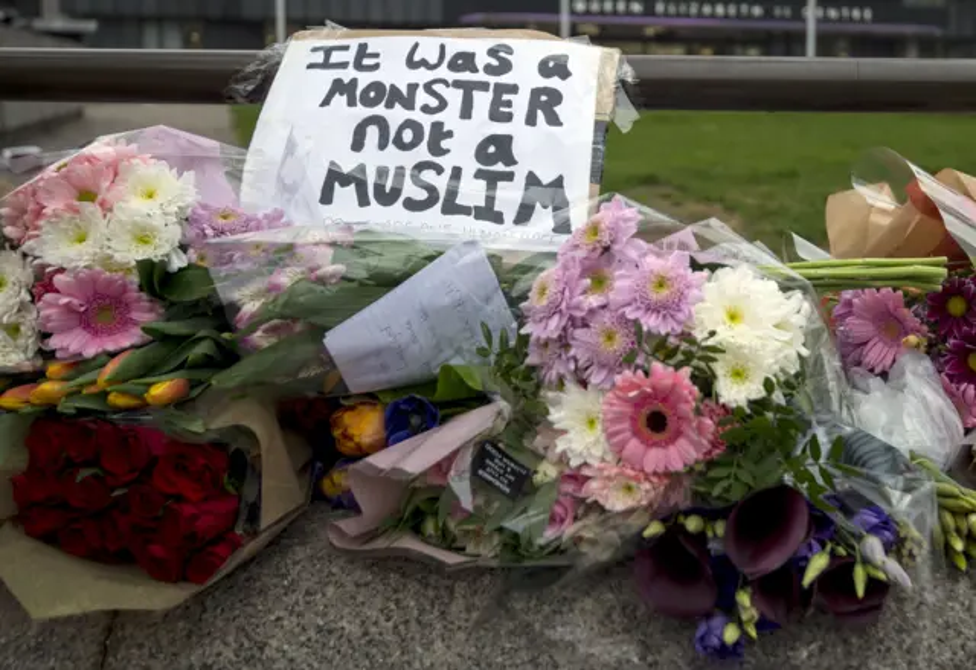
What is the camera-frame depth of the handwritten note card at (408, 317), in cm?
147.9
